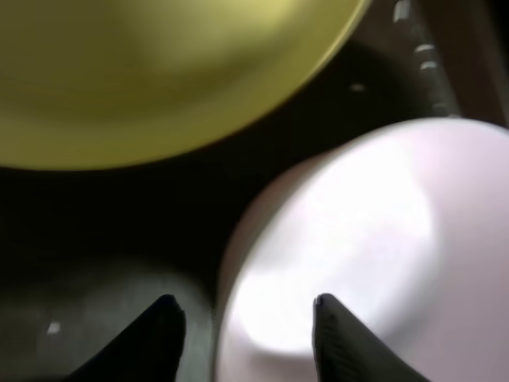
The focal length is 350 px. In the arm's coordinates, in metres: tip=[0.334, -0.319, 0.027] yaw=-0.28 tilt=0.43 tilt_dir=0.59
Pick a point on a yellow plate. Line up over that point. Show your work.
Yellow plate: pixel (52, 84)
Going straight down, the gripper lands at: (216, 276)
Gap right in the picture ≈ -0.049 m
Gap up in the picture ≈ 0.063 m
Picture right, in the arm's axes = (cos(yaw), sin(yaw)) = (cos(-0.28), sin(-0.28)) = (0.961, -0.276)
Picture up, in the arm's axes = (-sin(yaw), cos(yaw)) = (0.276, 0.961)
Move = gap right × picture right + gap up × picture up = -0.049 × (0.961, -0.276) + 0.063 × (0.276, 0.961) = (-0.030, 0.074) m
Goal = tip + move = (0.334, -0.319) + (-0.030, 0.074) = (0.304, -0.245) m
Length of the move = √((-0.030)² + 0.074²) = 0.080 m
Lined up already (within 0.02 m)? 0.080 ≥ 0.02, so no
